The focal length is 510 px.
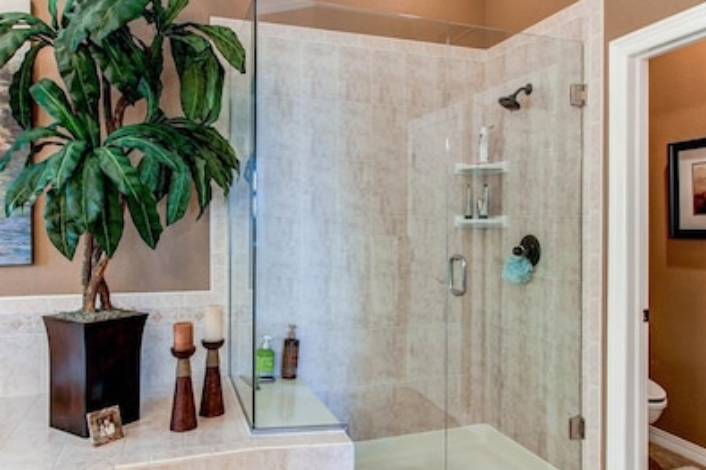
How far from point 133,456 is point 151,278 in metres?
0.91

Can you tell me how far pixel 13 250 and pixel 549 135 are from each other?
2.54m

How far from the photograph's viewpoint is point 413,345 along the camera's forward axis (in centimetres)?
279

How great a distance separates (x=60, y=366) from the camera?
1.95 metres

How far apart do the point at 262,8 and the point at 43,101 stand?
3.24 feet

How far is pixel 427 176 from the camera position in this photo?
2.68 meters

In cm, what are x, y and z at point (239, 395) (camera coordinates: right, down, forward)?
(-51, 72, 236)

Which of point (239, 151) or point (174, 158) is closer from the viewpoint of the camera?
point (174, 158)

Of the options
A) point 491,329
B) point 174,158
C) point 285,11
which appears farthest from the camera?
point 491,329

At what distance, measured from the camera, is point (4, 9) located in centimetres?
221

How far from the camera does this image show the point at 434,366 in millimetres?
2809

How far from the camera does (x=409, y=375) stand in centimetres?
280

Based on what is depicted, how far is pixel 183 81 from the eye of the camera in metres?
2.10

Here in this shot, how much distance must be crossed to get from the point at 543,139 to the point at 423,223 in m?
0.74

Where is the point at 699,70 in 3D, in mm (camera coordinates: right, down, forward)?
(1963, -930, 2840)

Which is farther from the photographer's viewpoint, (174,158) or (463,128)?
(463,128)

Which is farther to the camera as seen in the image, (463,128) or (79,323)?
(463,128)

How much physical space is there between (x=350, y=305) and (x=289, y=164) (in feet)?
2.63

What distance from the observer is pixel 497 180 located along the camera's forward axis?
8.89 ft

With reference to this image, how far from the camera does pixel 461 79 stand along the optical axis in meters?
2.71

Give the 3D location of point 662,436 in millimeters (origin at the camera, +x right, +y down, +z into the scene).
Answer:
(1861, 1207, 3109)

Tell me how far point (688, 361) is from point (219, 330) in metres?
2.65

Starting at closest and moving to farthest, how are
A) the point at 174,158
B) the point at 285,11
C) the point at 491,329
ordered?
the point at 174,158, the point at 285,11, the point at 491,329
